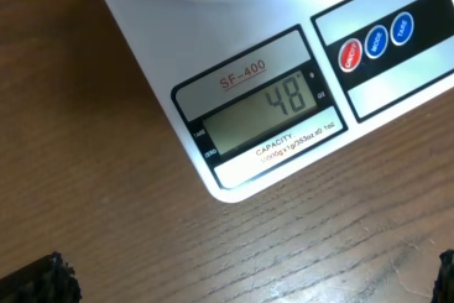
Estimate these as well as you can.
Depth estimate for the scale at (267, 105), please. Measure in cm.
18.8
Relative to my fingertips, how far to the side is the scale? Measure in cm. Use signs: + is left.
-0.6
